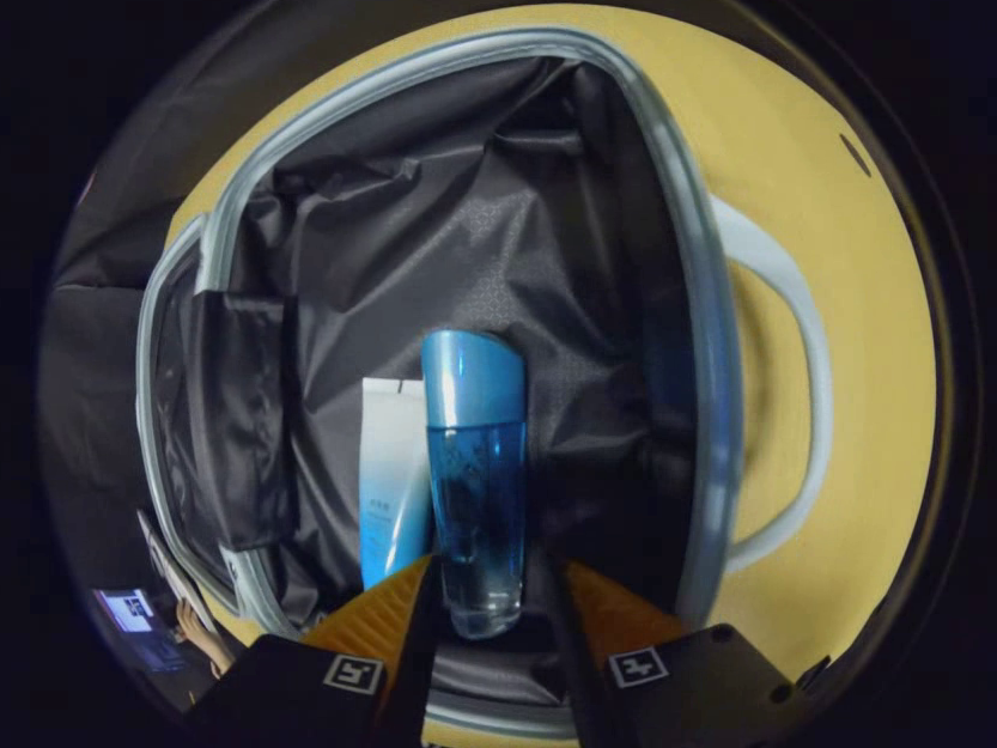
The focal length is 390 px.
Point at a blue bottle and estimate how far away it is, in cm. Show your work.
Position in the image: (475, 371)
Edge pixels: (431, 484), (523, 484)
Size in the image = 523 - 431 = 92 px
Actual size ≈ 3.3 cm
Depth = focal length · actual size / size in the image = 390 · 3.3 / 92 = 14.0 cm
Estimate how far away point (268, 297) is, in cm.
20.9
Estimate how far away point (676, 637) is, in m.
0.077
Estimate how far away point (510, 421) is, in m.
0.137
